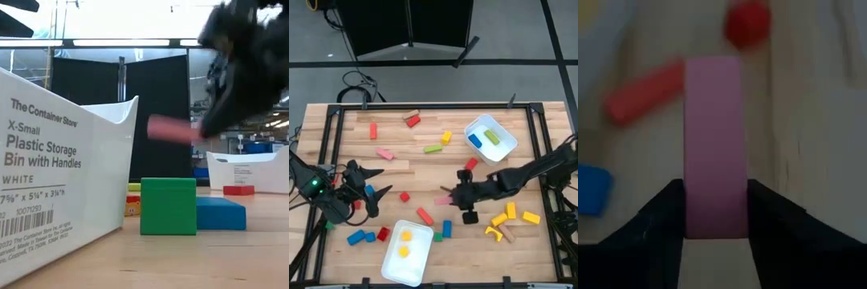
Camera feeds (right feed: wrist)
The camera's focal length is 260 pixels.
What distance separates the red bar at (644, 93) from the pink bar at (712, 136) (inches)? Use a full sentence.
From the red bar at (644, 93) to the pink bar at (712, 136) it is 4.5 inches.
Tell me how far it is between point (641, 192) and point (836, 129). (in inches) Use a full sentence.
The actual distance between point (641, 192) and point (836, 129) is close to 6.6 inches.
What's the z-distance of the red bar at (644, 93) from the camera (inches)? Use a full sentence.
Along the camera's viewing axis, the red bar at (644, 93) is 7.6 inches out.
